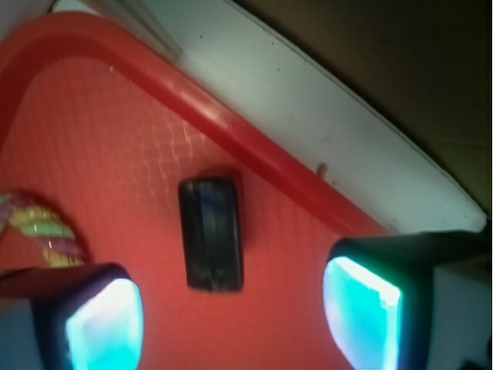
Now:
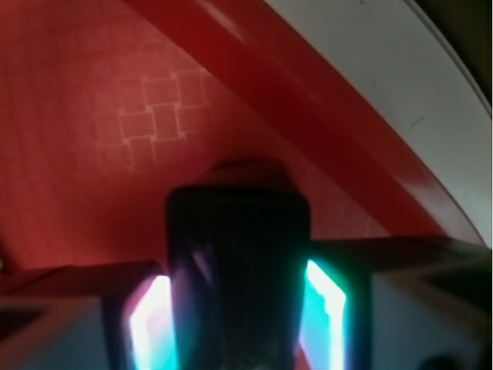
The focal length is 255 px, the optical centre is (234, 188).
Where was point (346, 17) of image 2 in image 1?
[262, 91]
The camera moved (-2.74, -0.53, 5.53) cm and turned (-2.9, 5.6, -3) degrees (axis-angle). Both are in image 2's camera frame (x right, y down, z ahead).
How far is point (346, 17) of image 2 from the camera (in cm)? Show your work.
In image 1: (262, 91)
Lens distortion: too large to triangulate
Depth by eye ≈ 6.9 cm
